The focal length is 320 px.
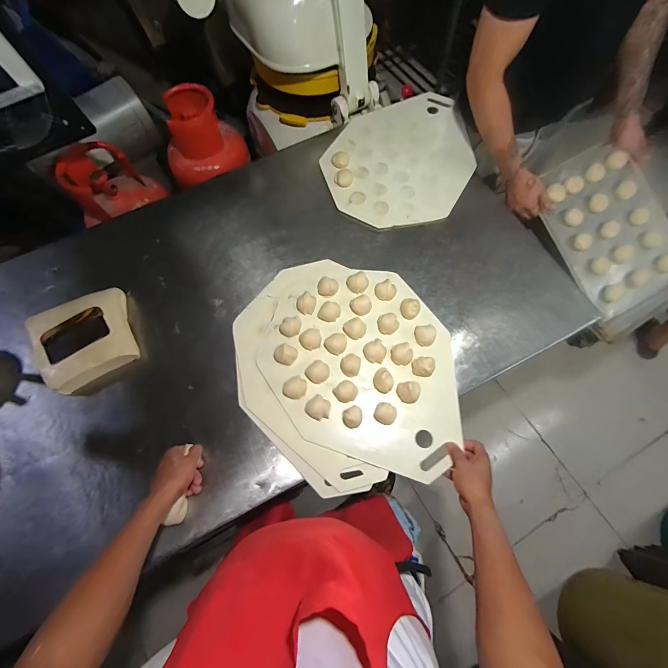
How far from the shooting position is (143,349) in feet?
2.579

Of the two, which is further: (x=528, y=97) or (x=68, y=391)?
(x=528, y=97)

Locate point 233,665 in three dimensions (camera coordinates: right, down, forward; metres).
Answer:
(-0.081, 0.269, 0.261)

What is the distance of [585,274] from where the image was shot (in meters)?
0.889

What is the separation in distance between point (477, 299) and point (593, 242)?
43.5 cm

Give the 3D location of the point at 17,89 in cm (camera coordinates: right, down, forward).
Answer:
(-48.2, -37.2, 49.0)

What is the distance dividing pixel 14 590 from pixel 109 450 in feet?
0.928

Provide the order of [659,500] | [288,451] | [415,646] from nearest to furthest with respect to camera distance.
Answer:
[415,646], [288,451], [659,500]

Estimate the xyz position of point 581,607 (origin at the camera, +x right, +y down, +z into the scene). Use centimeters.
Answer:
(85.3, 94.3, 110.9)

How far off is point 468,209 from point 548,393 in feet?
3.166

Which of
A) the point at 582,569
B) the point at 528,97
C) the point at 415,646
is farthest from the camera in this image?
the point at 582,569

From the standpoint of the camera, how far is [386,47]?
218.4cm

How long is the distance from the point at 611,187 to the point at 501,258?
422mm

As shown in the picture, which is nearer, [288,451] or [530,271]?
[288,451]

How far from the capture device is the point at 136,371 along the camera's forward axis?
2.536 ft

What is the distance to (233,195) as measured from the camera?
1065 mm

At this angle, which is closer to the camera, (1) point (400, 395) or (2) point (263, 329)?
(1) point (400, 395)

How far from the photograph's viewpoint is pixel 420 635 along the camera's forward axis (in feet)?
1.232

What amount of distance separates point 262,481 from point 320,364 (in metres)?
0.275

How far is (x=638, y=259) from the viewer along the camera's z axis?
91.4cm

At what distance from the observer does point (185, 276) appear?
2.762 feet

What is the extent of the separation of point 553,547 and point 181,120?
2099mm

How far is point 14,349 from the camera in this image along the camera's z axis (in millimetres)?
805
